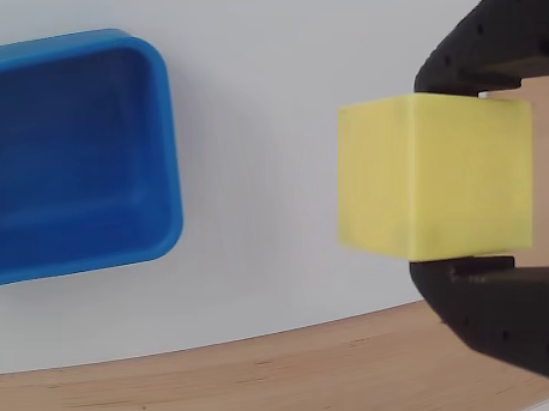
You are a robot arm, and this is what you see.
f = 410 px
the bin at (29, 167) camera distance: 0.205 m
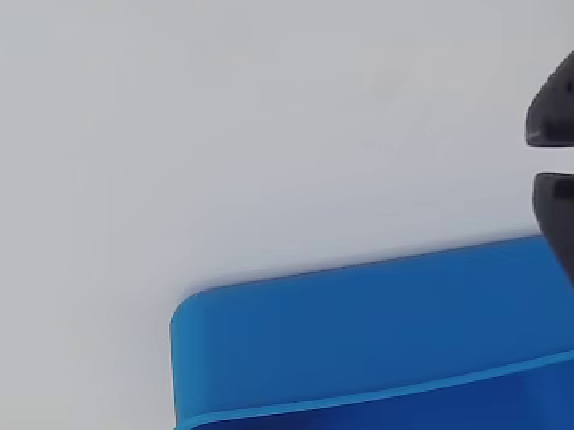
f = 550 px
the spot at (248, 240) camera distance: 0.278 m
